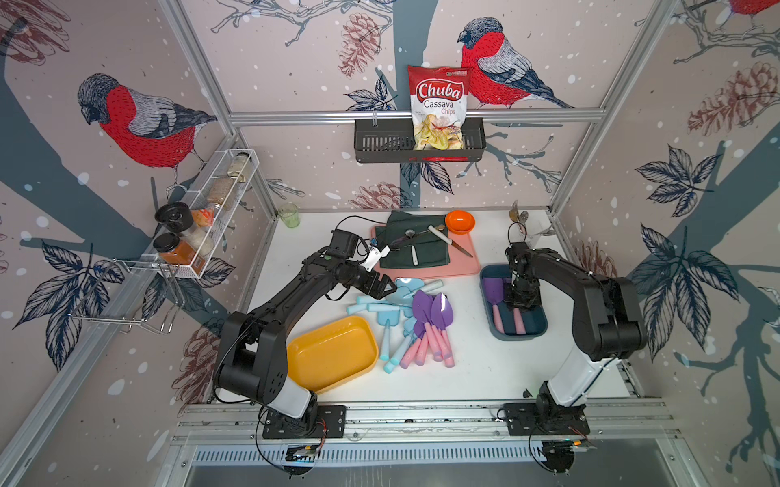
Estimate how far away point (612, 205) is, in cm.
94.2
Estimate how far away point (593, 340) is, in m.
0.49
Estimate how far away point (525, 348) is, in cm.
85.9
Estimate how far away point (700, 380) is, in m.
0.68
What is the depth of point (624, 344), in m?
0.49
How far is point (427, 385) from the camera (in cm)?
82.1
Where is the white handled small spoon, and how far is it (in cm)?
(415, 261), 105.7 cm
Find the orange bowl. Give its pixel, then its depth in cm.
(457, 221), 112.9 cm
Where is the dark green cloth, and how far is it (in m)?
(422, 239), 1.126 m
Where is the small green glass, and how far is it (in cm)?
(288, 212), 118.6 cm
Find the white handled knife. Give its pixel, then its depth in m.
(442, 237), 1.120 m
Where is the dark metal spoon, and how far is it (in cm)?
(408, 233), 115.2 cm
